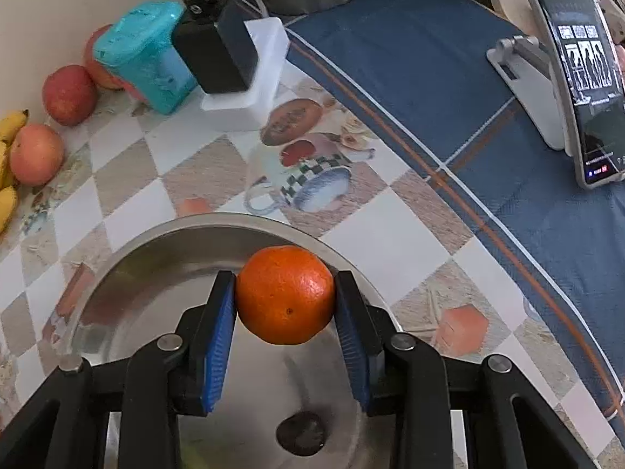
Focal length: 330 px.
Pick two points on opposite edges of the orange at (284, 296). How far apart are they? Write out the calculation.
Real size ≈ 3.5 cm
Endpoints: (284, 245), (284, 344)
Size in pixels = 344 − 245 = 99 px
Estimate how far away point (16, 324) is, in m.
0.245
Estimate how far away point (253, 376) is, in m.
0.178
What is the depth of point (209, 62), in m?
0.214
